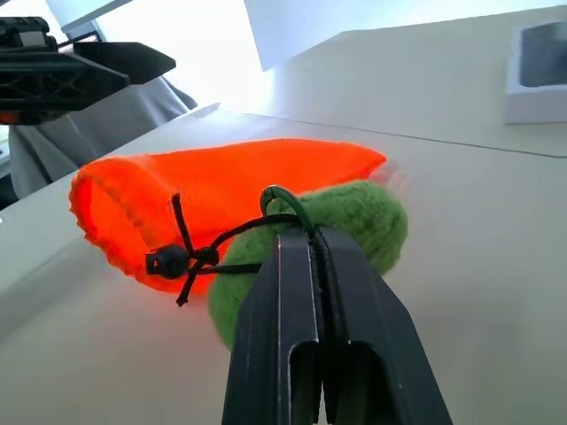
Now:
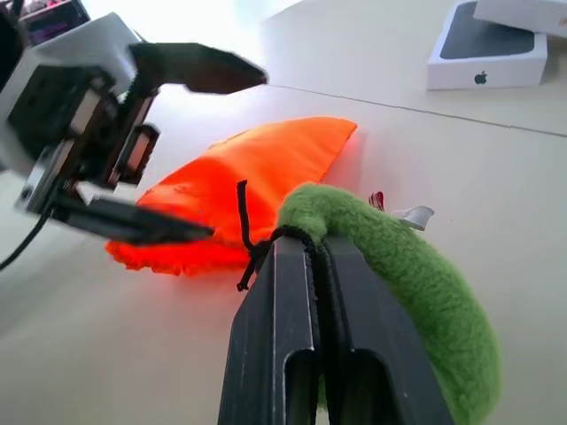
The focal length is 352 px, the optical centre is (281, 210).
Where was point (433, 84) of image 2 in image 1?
[514, 117]
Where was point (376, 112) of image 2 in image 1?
[444, 151]
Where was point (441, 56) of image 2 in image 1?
[522, 84]
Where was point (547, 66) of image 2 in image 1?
out of view
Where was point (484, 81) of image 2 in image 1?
out of view
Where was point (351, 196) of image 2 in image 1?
moved
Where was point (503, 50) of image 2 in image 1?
out of view
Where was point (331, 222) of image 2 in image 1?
moved
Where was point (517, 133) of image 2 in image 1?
out of view
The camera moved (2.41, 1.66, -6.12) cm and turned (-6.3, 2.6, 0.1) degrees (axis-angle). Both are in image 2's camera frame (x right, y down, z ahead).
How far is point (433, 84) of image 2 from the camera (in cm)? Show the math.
Match in image 1: (514, 117)
Lens distortion: small
Without the rotation = (514, 117) rotated by (6.3, -2.6, -0.1) degrees = (499, 77)
Shift in x = 499 - 433 = 66 px
Pixels from centre = 499 - 281 = 218 px
Depth = (focal length · move right - pixels from centre · move ahead) / shift = (352 · 2.41 - 218 · (-6.12)) / 66 = (848.32 - (-1334.16)) / 66 = 2182.48 / 66 = 33.1 cm
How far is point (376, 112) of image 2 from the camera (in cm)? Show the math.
Match in image 1: (444, 151)
Lens distortion: small
Without the rotation = (444, 151) rotated by (6.3, -2.6, -0.1) degrees = (429, 112)
Shift in x = 429 - 376 = 53 px
Pixels from centre = 429 - 281 = 148 px
Depth = (focal length · move right - pixels from centre · move ahead) / shift = (352 · 2.41 - 148 · (-6.12)) / 53 = (848.32 - (-905.76)) / 53 = 1754.08 / 53 = 33.1 cm
